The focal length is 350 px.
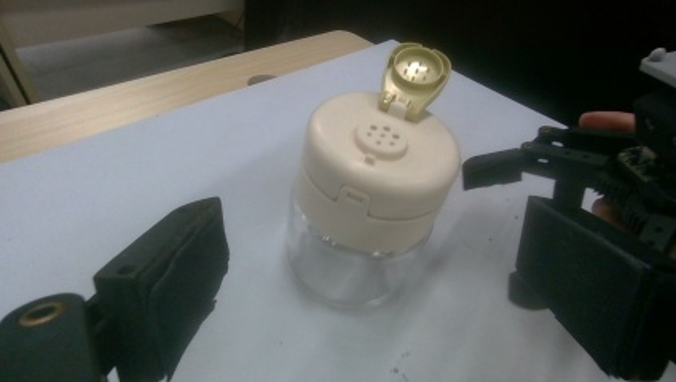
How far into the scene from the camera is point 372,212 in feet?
0.504

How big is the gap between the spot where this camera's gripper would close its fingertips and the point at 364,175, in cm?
3.5

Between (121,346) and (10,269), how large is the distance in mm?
211

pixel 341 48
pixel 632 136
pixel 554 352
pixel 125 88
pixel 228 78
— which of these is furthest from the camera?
pixel 341 48

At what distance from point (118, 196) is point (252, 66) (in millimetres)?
278

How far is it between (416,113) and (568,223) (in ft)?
0.352

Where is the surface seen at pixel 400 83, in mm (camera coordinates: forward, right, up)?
(182, 33, 57)

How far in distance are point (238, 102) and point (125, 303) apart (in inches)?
13.08

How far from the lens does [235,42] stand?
179.8 cm

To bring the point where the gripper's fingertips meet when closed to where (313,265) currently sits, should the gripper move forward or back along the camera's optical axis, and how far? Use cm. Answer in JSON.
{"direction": "forward", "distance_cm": 8.8}

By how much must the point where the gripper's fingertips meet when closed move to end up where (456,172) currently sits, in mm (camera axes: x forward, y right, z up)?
(52, 47, 16)

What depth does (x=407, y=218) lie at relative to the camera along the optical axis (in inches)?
6.23

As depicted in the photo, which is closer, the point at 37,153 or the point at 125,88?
the point at 37,153

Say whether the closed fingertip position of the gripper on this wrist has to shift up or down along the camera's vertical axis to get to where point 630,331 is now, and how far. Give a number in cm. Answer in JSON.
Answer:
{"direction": "down", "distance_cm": 1.9}

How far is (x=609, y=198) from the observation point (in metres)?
0.191

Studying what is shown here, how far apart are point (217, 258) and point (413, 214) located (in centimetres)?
9.7

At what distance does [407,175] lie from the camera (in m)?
0.148

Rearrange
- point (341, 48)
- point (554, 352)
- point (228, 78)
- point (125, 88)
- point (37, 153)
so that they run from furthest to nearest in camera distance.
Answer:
point (341, 48) → point (228, 78) → point (125, 88) → point (37, 153) → point (554, 352)

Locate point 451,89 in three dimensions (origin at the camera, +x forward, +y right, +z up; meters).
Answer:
(0.478, 0.157, 0.141)

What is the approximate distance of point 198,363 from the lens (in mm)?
186

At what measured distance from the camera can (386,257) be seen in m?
0.181

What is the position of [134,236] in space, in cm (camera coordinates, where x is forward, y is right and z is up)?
(23.3, -13.8, -3.1)

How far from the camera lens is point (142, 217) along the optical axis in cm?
24.4

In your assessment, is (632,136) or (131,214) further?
(131,214)

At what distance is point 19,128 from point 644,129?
0.463 metres

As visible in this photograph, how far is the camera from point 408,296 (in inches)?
9.40

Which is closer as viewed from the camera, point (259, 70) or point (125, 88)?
point (125, 88)
